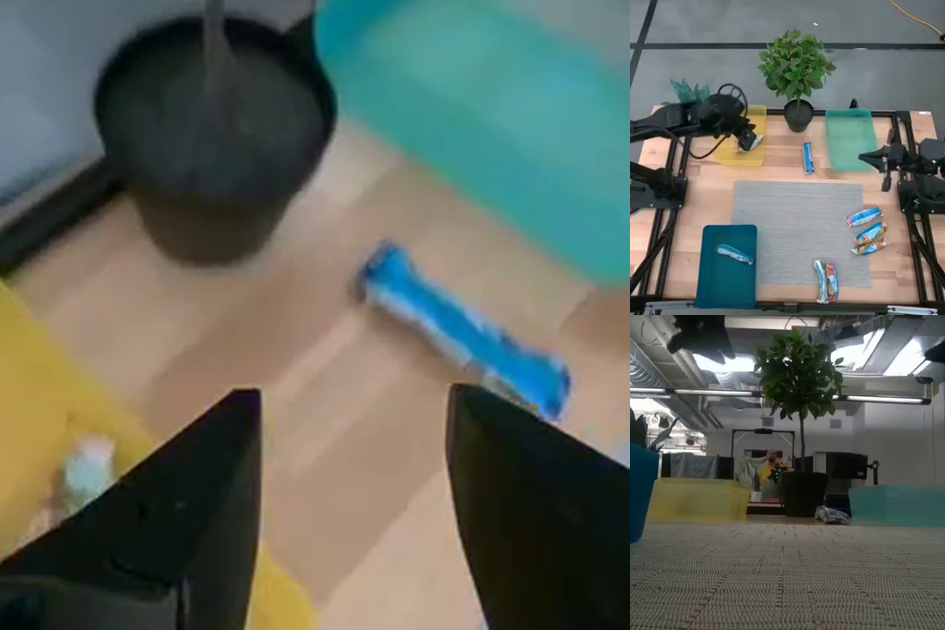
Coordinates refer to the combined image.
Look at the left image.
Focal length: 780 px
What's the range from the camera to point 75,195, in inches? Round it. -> The depth is 17 in.
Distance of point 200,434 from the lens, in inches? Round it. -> I'd say 3 in.
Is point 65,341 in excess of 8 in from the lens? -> Yes
